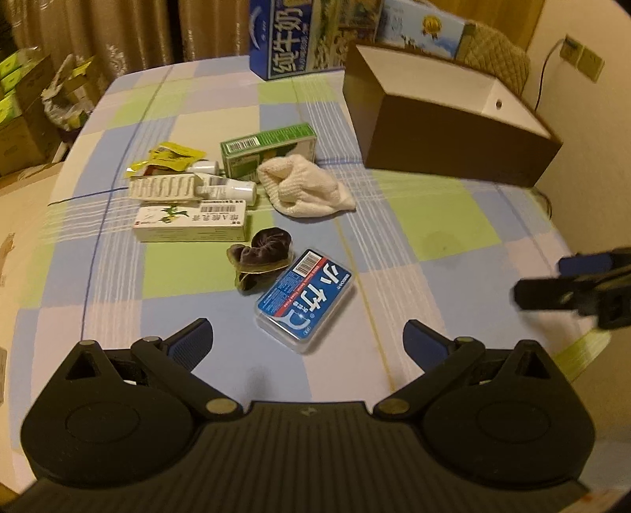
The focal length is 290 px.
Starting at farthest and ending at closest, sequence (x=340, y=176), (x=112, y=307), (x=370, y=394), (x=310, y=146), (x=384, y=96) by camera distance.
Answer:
(x=340, y=176) > (x=310, y=146) > (x=384, y=96) > (x=112, y=307) > (x=370, y=394)

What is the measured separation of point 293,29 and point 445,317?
0.56m

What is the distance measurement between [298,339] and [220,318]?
0.08 metres

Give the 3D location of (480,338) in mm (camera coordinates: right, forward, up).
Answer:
(181, 263, -93)

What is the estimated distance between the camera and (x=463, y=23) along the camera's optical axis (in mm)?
424

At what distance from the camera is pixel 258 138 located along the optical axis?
33.0 centimetres

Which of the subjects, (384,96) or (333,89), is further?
(333,89)

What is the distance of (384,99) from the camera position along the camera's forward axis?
0.31 m

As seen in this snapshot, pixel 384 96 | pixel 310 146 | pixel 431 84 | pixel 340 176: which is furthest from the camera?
pixel 431 84

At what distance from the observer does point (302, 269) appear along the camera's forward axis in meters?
0.26

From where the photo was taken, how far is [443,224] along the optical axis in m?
0.35

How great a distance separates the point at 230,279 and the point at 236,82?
45.2cm

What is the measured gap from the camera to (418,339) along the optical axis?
118 mm

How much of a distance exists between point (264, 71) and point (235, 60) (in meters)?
0.15

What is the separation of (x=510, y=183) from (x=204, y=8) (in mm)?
1548

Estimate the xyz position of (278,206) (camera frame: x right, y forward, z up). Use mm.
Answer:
(-34, 334, 51)

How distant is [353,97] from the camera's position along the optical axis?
43.8 centimetres

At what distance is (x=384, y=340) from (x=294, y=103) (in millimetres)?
427

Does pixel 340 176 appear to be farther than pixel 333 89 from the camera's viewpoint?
No

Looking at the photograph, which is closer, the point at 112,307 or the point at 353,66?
the point at 112,307

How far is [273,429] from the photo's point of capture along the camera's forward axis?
0.173ft

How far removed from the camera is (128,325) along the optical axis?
0.793ft

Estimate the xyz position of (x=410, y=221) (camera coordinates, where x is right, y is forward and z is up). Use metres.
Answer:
(0.127, 0.351, 0.036)
